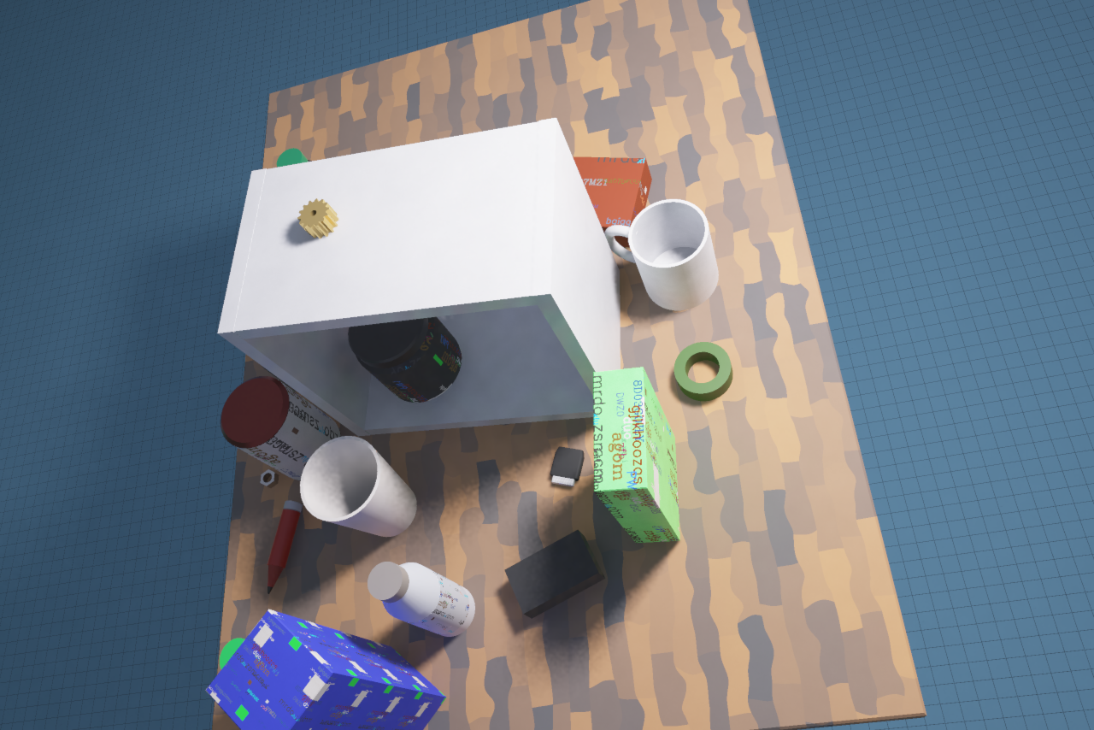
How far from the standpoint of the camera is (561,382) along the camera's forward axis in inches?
33.76

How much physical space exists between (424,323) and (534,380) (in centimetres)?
12.6

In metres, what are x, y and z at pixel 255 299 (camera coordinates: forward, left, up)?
(0.710, 0.237, 0.053)

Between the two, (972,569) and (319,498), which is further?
(972,569)

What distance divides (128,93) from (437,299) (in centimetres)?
247.1

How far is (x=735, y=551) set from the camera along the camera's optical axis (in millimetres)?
757

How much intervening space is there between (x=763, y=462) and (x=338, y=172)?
0.449m

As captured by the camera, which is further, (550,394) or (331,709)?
(550,394)

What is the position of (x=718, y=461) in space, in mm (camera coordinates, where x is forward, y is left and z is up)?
(795, -156, -87)

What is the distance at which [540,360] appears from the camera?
34.44 inches

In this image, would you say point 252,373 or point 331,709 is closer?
point 331,709

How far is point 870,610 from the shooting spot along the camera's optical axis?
708 millimetres

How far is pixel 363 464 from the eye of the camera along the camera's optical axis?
83.7 centimetres

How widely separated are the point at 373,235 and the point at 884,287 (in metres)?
1.300

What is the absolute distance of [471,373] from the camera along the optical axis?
2.925 ft

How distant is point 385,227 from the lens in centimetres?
70.2

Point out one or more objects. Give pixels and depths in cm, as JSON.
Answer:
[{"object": "nut", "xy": [267, 475], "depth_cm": 92.2}, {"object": "mug", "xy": [667, 244], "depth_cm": 88.9}]

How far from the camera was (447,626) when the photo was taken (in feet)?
2.507
